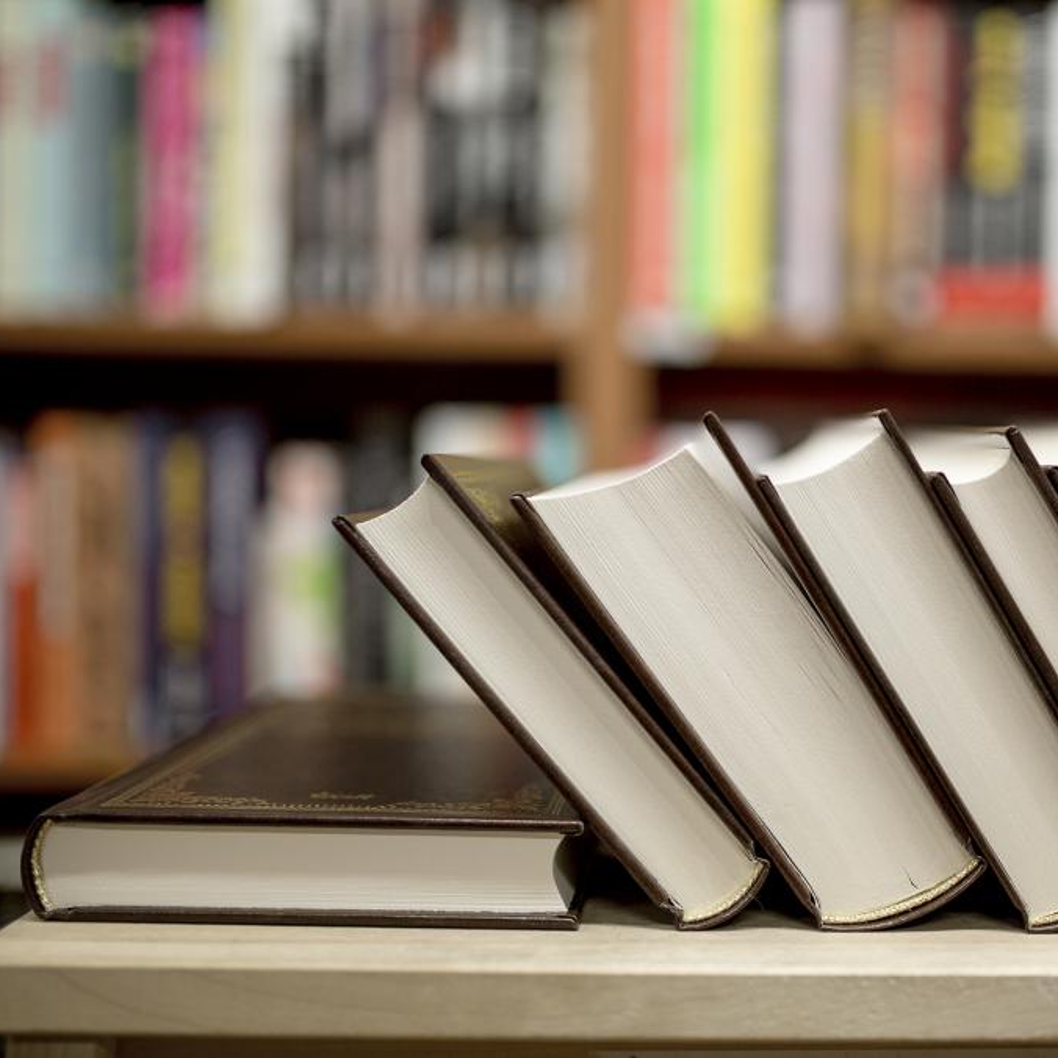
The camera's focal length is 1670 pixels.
What is the depth value of the book at (318, 827) (cm)?
Answer:
The book at (318, 827) is at a depth of 49.2 cm.
Camera-to-stack of book on table at (788, 708) range (cm)?
Answer:
Seen from the camera, the stack of book on table at (788, 708) lies at a depth of 49.8 cm.
Need depth of the dark brown book cover at (323, 789) from the camera. Answer in cm.
Answer:
Seen from the camera, the dark brown book cover at (323, 789) lies at a depth of 52.2 cm.
What's the z-distance of the spot at (111, 180) from the camera (cm)?
Answer:
The image puts the spot at (111, 180) at a depth of 96.7 cm.
Which is closest to the camera between the spot at (518, 553) and the spot at (36, 705)?
Answer:
Between the spot at (518, 553) and the spot at (36, 705), the one that comes first in depth is the spot at (518, 553).
Depth reading at the book spine at (57, 584) (cm)?
Answer:
The book spine at (57, 584) appears at a camera distance of 96.9 cm.
Estimate, in the real 3D scene, the distance from the book spine at (57, 584) to the stack of book on table at (788, 708). Answer in cm.
Answer:
As the crow flies, the book spine at (57, 584) to the stack of book on table at (788, 708) is 62.6 cm.
distance from camera to the spot at (567, 307) (cm)?
Answer:
The z-distance from the camera to the spot at (567, 307) is 96.2 cm.
